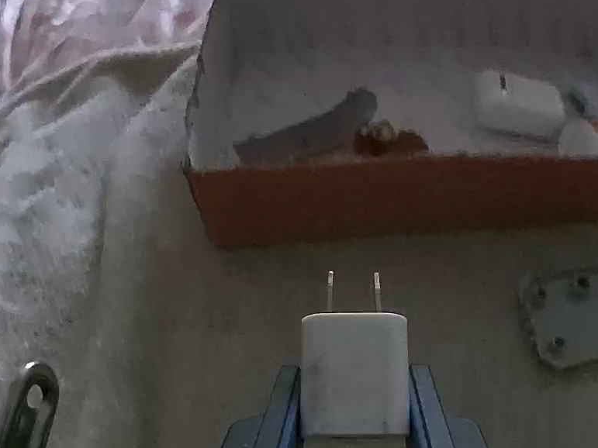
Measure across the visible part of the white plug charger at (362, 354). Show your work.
Physical span: about 2.4 cm
Edge pixels: (301, 354), (408, 354)
Span in pixels = 408 - 301 = 107 px
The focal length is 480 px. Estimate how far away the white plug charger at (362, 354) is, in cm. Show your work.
Depth = focal length * physical span / span in pixels = 480 * 2.4 / 107 = 10.8 cm
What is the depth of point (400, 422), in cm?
10.0
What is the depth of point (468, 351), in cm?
18.5
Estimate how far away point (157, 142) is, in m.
0.247
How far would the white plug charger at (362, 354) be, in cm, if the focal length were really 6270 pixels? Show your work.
Depth = focal length * physical span / span in pixels = 6270 * 2.4 / 107 = 140.6 cm
